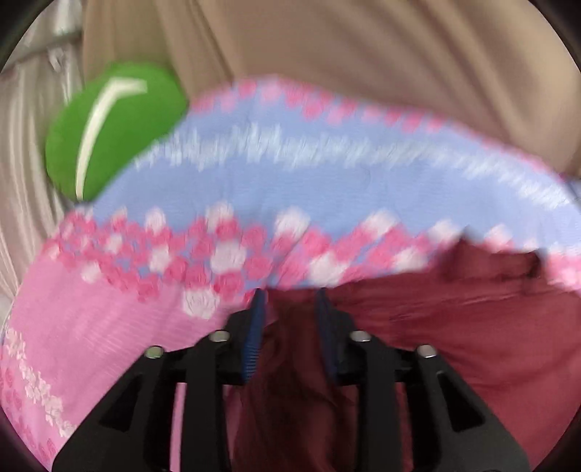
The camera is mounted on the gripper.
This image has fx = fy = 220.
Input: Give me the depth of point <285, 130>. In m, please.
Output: 0.315 m
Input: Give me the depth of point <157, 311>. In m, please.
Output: 0.180 m
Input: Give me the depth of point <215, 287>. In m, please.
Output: 0.197 m
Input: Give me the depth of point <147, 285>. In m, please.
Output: 0.200 m
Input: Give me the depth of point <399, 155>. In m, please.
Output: 0.285 m
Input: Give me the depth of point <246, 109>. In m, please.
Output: 0.317 m
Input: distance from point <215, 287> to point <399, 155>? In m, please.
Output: 0.298 m
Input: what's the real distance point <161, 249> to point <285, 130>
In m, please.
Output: 0.243 m
